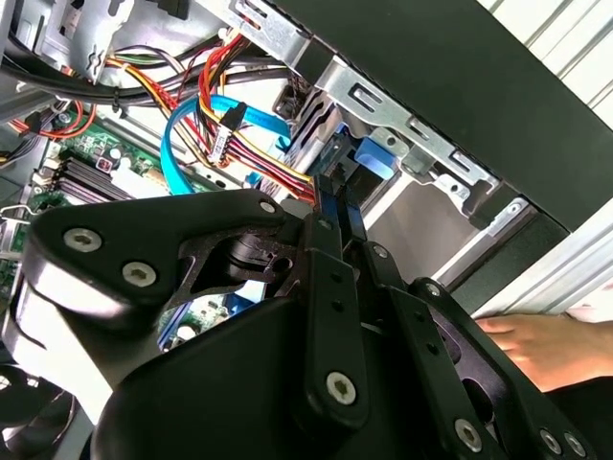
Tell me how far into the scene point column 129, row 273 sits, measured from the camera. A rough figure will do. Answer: 0.07 m, roughly.
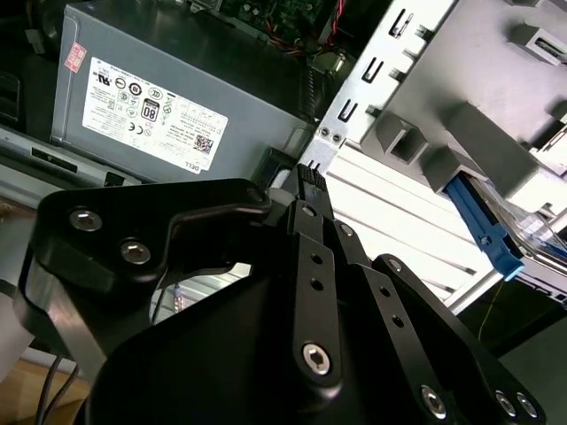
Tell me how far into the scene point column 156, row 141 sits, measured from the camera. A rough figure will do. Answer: 0.21 m, roughly.
